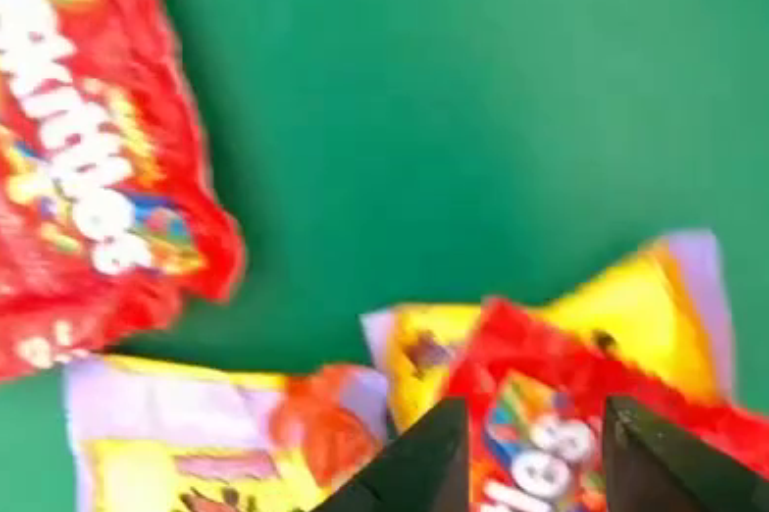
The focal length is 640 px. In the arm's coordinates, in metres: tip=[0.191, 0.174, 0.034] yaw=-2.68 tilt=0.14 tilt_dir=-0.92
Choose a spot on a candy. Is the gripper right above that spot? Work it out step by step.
Candy: at (552, 467)
Spot straight below the gripper: (537, 403)
Gap right in the picture ≈ 0.003 m
Gap up in the picture ≈ -0.013 m
Picture right, in the arm's axes = (cos(yaw), sin(yaw)) = (cos(-2.68), sin(-2.68)) = (-0.895, -0.445)
Picture up, in the arm's axes = (-sin(yaw), cos(yaw)) = (0.445, -0.895)
Move = gap right · picture right + gap up · picture up = 0.003 · (-0.895, -0.445) + (-0.013) · (0.445, -0.895) = (-0.008, 0.010) m
New position = tip + move = (0.191, 0.174) + (-0.008, 0.010) = (0.183, 0.184) m
Length of the move = √((-0.008)² + 0.010²) = 0.013 m
Lined up (within 0.02 m)? 0.013 < 0.02, so yes
